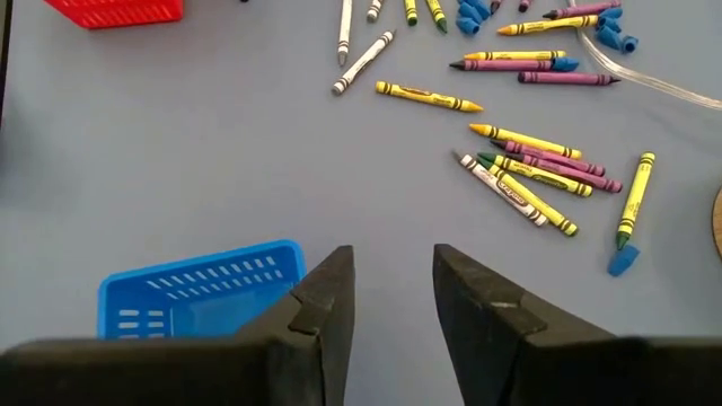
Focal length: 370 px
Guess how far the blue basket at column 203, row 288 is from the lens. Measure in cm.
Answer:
Approximately 23.6 cm
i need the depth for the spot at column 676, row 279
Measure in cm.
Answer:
Approximately 26.7 cm
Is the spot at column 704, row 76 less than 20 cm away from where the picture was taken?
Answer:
No
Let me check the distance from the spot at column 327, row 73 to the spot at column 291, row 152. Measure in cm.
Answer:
Approximately 8.2 cm
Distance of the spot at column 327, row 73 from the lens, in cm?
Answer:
Approximately 32.1 cm
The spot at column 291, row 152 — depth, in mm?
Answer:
Approximately 295 mm
